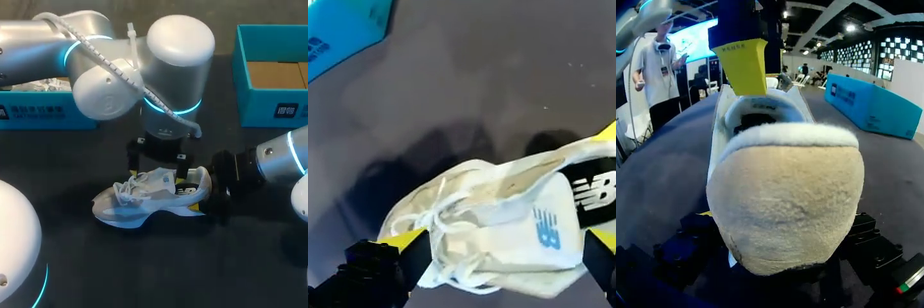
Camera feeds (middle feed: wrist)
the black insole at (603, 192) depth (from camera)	16 cm
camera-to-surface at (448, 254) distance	15 cm
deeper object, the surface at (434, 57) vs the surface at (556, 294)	the surface at (434, 57)
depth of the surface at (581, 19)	20 cm
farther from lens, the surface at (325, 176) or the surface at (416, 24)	the surface at (325, 176)
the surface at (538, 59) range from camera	22 cm
